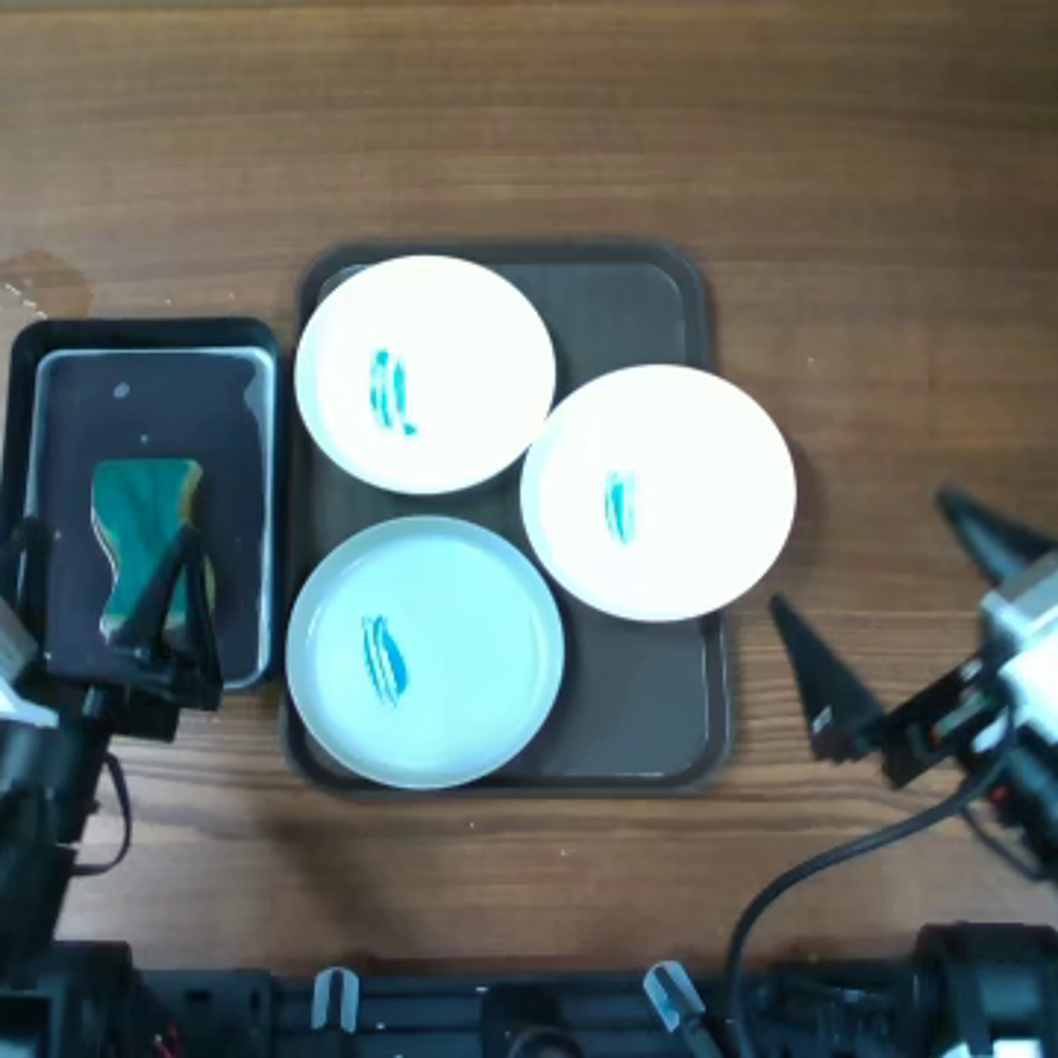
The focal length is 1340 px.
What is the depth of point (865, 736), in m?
0.56
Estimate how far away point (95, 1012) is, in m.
0.69
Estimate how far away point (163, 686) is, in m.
0.62
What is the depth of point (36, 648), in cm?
70.8
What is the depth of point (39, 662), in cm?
64.0
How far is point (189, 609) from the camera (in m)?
0.66
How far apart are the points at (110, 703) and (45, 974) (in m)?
0.12
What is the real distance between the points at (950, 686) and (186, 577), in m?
0.35
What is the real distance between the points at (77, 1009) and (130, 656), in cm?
16.7
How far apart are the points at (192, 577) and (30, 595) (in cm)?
10.5
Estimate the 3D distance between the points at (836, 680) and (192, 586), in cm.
30.5
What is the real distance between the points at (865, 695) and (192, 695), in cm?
30.5
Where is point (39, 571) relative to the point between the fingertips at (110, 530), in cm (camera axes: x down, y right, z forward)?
2.2, -4.3, 2.3
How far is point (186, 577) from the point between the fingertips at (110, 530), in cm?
5.5
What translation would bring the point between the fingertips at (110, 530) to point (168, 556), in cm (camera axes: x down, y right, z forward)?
1.3, 3.8, -3.9
